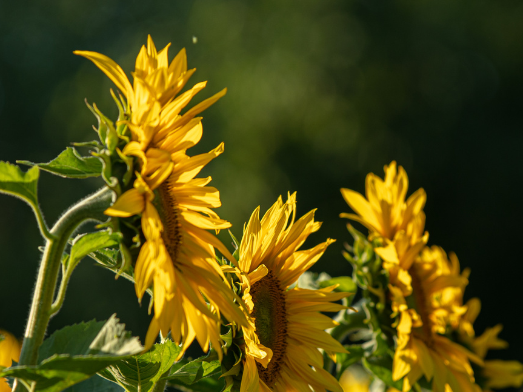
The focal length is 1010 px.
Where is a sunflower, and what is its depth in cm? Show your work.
Position in the image: (172, 200)
Edges: (148, 38), (202, 345)
Apparent span = √((202 - 148)² + (345 - 38)²) = 312 px
Physical span ≈ 17.7 cm
Depth = focal length · physical span / apparent span = 1010 · 17.7 / 312 = 57.3 cm
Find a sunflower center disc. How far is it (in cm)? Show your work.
Position in the image: (270, 322)
Edges: (266, 274), (271, 383)
Apparent span = √((271 - 266)² + (383 - 274)²) = 109 px
Physical span ≈ 7.5 cm
Depth = focal length · physical span / apparent span = 1010 · 7.5 / 109 = 69.5 cm
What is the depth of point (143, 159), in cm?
54.4
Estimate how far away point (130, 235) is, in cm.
54.7
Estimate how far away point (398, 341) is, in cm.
76.8
